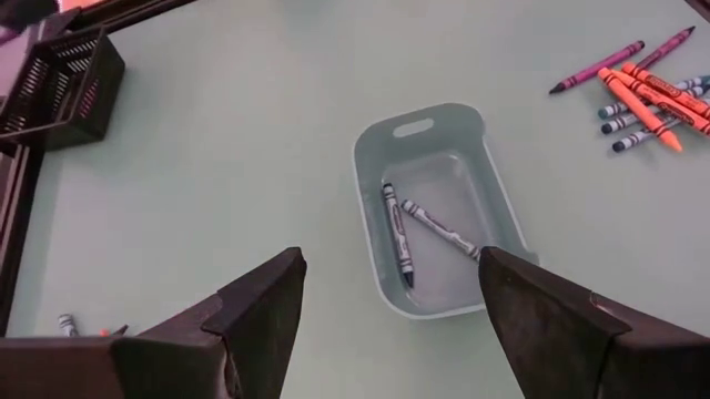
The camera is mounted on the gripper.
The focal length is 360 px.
In this image, the purple crayon at <632, 49> sits on the gripper's right.
Your fingertips get to the orange crayon at <667, 136> if you move the hand 23 centimeters to the right, 1 centimeter up and 18 centimeters forward.
To face the purple crayon at <632, 49> head-on, the arm should shift in its camera frame up.
Right now, the pale teal plastic tray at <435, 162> is 23 centimeters from the gripper tips.
